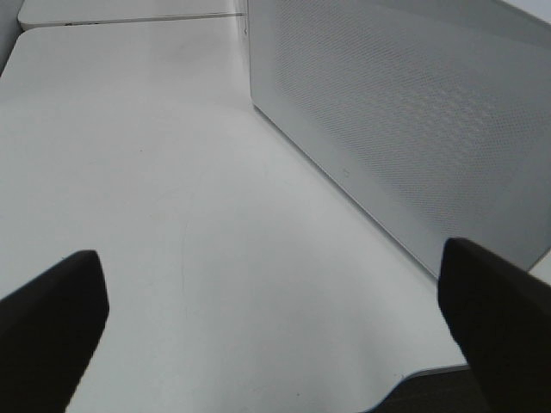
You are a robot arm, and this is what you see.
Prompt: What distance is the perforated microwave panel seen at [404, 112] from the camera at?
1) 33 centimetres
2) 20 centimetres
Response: 1) 33 centimetres

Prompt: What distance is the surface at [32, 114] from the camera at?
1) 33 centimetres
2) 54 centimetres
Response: 2) 54 centimetres

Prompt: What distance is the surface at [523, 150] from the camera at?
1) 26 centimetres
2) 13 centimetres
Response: 1) 26 centimetres

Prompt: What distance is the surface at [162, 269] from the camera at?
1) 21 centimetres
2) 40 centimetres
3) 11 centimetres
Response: 2) 40 centimetres

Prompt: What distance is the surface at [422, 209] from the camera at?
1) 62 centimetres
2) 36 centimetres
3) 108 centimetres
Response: 2) 36 centimetres

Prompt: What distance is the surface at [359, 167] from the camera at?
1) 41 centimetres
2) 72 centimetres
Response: 1) 41 centimetres

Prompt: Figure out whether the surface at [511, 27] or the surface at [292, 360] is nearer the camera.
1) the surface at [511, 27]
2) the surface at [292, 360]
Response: 1) the surface at [511, 27]

